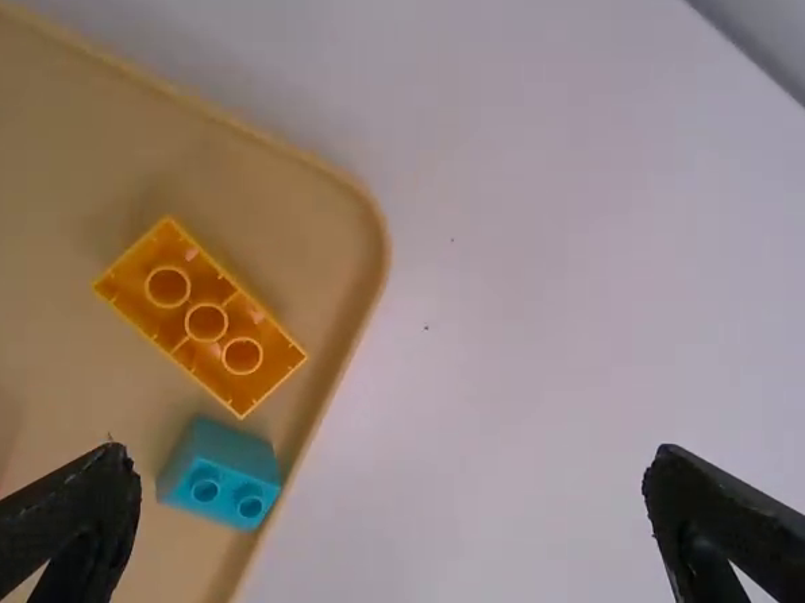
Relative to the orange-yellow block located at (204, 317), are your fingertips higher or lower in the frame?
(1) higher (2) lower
(2)
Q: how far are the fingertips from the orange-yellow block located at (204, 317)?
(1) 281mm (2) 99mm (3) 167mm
(2)
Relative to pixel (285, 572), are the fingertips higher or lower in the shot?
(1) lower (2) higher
(2)
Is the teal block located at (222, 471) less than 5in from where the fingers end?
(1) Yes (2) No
(1)
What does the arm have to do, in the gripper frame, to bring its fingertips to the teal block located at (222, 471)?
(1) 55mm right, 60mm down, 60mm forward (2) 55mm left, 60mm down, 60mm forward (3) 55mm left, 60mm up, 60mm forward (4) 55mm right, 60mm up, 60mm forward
(2)
